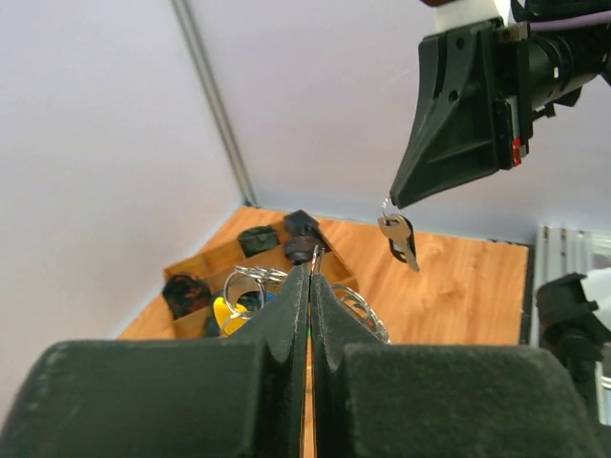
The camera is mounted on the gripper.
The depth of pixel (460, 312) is 25 in.
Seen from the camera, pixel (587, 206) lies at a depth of 27 in.
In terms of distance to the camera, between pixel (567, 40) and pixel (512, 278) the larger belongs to pixel (512, 278).
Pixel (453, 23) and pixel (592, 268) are 24 in apart.
